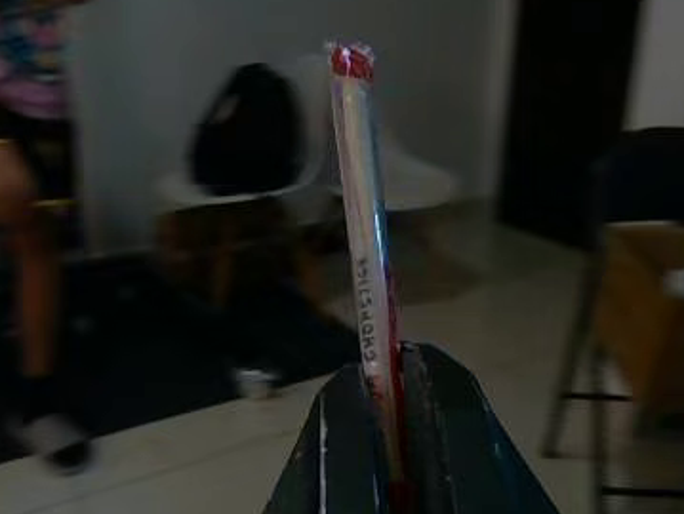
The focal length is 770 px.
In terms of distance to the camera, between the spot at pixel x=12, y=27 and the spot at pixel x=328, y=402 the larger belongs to the spot at pixel x=12, y=27.
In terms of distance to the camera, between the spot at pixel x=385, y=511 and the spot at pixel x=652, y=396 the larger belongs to the spot at pixel x=652, y=396.
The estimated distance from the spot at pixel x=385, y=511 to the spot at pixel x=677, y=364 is 1051mm.
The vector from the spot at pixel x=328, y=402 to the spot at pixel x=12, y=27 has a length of 1585mm.
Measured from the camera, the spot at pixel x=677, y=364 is 1024mm away.
